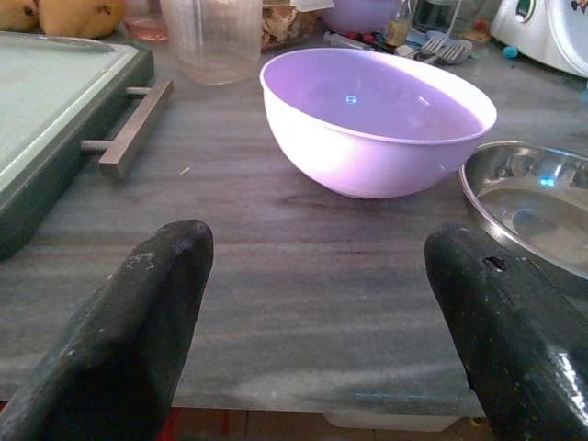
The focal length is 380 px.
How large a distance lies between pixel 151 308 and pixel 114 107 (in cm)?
26.3

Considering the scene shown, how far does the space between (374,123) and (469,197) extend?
0.10 m

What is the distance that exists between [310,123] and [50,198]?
0.486 feet

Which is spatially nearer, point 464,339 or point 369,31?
point 464,339

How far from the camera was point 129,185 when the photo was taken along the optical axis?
0.23m

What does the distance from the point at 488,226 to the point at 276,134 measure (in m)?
0.12

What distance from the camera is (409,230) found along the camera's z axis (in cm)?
22.1

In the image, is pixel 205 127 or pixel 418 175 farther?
pixel 205 127

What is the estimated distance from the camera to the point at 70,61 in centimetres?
31.3

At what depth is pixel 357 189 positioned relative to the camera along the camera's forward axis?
205 millimetres

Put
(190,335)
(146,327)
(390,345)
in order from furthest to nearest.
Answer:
(390,345)
(190,335)
(146,327)

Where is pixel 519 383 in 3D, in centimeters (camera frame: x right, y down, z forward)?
(3.6, 2.6, 6.0)

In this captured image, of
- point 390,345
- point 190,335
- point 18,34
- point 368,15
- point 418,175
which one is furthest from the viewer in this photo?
point 368,15

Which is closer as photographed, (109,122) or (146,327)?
(146,327)

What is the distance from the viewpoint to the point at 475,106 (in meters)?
0.23

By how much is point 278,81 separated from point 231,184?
0.07m

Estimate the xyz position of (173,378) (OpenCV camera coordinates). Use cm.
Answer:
(-2.5, 3.2, 7.5)

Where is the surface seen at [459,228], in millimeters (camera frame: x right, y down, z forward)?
(41, 2, 92)

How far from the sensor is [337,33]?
51.5 centimetres

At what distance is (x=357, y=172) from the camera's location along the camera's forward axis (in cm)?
19.3

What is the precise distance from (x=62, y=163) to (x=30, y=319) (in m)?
0.10

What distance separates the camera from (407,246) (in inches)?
8.27

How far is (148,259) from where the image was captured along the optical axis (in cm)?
7.3
